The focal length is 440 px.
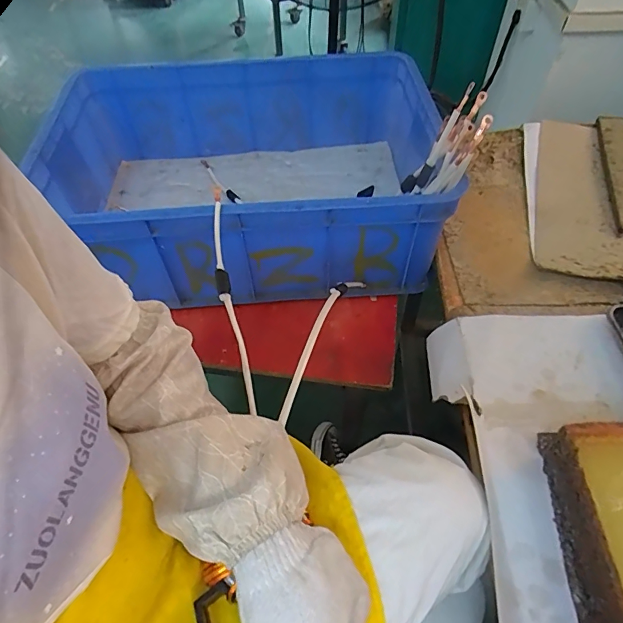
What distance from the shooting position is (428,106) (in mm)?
693

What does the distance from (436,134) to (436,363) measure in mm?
346

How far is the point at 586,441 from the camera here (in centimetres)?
41.7

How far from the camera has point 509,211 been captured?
0.756 m

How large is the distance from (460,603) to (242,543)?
11.43 inches

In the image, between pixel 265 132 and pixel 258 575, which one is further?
pixel 265 132

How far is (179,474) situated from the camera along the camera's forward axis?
340 mm

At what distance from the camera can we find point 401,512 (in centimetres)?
38.5

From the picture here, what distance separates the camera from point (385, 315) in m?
0.692

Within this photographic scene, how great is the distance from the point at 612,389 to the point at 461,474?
239 millimetres

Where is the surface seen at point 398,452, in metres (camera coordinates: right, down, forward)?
(0.088, 0.144, 0.445)

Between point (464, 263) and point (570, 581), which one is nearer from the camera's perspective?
point (570, 581)

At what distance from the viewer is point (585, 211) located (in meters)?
0.734

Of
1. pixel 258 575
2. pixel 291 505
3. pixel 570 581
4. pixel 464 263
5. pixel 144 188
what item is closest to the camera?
pixel 258 575

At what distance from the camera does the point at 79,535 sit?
26.5 centimetres

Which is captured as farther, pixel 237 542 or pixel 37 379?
pixel 237 542

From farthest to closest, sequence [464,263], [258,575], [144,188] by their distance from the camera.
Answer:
1. [144,188]
2. [464,263]
3. [258,575]

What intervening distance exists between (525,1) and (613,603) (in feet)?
5.594

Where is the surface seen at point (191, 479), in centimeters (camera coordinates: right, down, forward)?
(-9.2, 12.9, 33.5)

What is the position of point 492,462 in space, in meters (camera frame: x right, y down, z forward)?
(0.193, 0.162, 0.466)

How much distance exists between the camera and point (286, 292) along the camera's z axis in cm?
69.5

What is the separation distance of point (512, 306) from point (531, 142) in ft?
1.295

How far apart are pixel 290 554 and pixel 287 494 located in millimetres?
40
